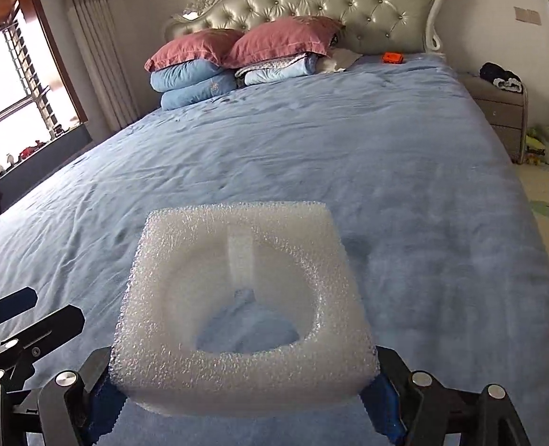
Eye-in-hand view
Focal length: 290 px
<question>Is the distance from the camera to the blue bedspread at (x=337, y=163) greater than the distance to the spot at (x=456, y=275)?
1. No 2. Yes</question>
<answer>2</answer>
<question>How far away does the spot at (x=335, y=269) sit from the point where this was shot?
1. 7 in 2. 4 in</question>
<answer>2</answer>
<question>How much is the distance from the blue bedspread at (x=337, y=163) to the spot at (x=96, y=188)?
1. 16 in 2. 11 in 3. 7 in 4. 25 in</question>
<answer>4</answer>
<question>Please compute the straight-line distance between the spot at (x=335, y=269) and the spot at (x=456, y=275).
1. 7 in 2. 14 in</question>
<answer>1</answer>
<question>At what distance from the camera does the spot at (x=96, y=188) appear?
1. 56 in 2. 27 in 3. 113 in</question>
<answer>2</answer>
<question>Distance from camera to the spot at (x=291, y=77): does it exceed 30 in?
1. Yes 2. No</question>
<answer>1</answer>
<question>Compute the depth of the spot at (x=476, y=188) in camera coordinates.
1. 12 in 2. 8 in</question>
<answer>1</answer>
